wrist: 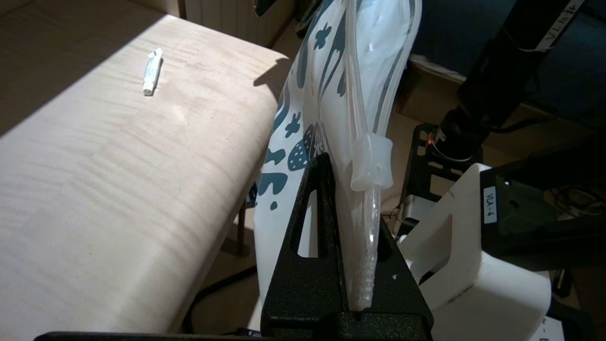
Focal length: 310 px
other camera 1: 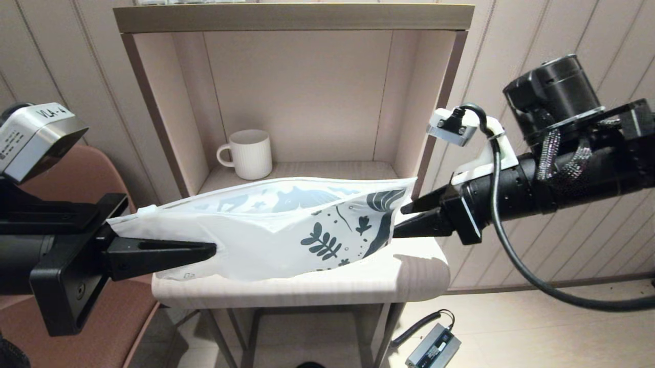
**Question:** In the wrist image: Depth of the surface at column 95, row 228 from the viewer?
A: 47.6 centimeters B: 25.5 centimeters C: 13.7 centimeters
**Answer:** B

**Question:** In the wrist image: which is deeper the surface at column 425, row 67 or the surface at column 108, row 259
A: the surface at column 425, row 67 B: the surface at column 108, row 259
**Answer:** A

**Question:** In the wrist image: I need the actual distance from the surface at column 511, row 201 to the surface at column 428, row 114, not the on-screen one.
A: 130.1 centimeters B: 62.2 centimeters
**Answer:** A

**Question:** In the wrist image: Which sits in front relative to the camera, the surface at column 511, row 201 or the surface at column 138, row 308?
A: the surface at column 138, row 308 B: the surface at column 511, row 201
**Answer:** A

